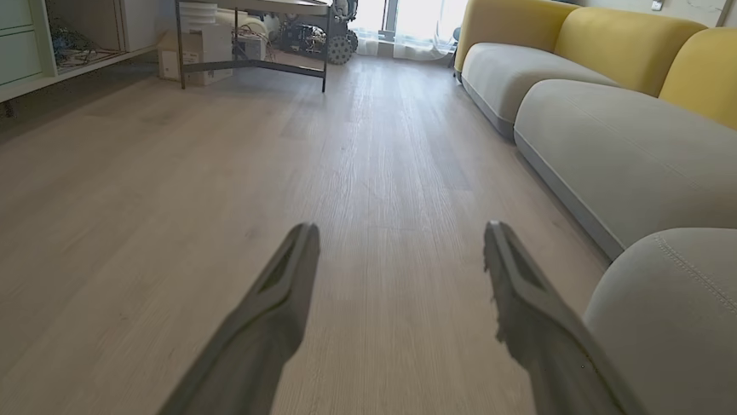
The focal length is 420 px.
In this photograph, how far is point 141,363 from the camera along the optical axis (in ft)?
2.35

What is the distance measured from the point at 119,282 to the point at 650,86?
81.32 inches

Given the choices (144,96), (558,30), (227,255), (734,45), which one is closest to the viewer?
(227,255)

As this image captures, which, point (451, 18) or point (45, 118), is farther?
point (451, 18)

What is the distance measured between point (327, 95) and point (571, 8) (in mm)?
1767

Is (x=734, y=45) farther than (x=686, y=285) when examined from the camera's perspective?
Yes

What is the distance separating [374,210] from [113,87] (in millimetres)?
1545

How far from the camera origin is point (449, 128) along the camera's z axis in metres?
2.00

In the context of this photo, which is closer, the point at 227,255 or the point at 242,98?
the point at 227,255

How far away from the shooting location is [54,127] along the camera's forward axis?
1.54 meters

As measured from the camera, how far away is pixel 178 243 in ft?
3.32

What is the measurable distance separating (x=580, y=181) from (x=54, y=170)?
151.8 cm

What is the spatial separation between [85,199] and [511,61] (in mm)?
1808

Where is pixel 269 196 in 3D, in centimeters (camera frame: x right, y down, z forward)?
(-28.4, -3.4, 124.2)

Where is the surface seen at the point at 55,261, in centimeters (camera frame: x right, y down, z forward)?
(-64.5, 11.0, 92.1)

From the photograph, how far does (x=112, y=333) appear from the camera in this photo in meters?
0.76

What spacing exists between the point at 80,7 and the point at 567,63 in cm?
223.3

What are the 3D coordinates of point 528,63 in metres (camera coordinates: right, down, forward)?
(0.764, -0.692, 1.907)

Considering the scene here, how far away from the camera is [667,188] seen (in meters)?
0.84

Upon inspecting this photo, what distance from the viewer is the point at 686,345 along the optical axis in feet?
1.53

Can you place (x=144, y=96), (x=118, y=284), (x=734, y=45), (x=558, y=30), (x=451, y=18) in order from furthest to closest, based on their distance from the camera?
(x=451, y=18) → (x=558, y=30) → (x=144, y=96) → (x=734, y=45) → (x=118, y=284)

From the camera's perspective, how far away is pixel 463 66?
2783mm

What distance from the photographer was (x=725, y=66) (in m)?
1.32
